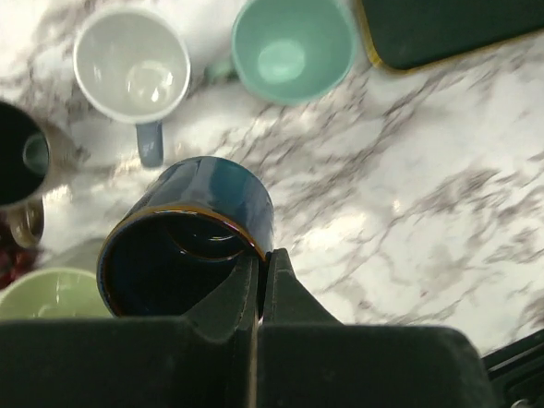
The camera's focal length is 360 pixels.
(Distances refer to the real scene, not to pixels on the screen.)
How long would a straight line from the point at (501, 290) to the point at (117, 245) be? Round it. Spell it out.
=> Forty-three centimetres
What's the camera depth reading for the point at (282, 127)? Round it. Spell it out.
=> Thirty-three centimetres
distance from camera to the point at (15, 253)? Round it. Spell it out.
=> Twenty-nine centimetres
How far is the point at (87, 249) from where the picture was taken? Round it. Spell it out.
=> Twenty-nine centimetres
Depth to the point at (117, 245), please. Round it. Spell it out.
=> Thirteen centimetres
In the actual world, the point at (305, 21) is how far from the point at (282, 127)? Round it. Spell it out.
=> Nine centimetres
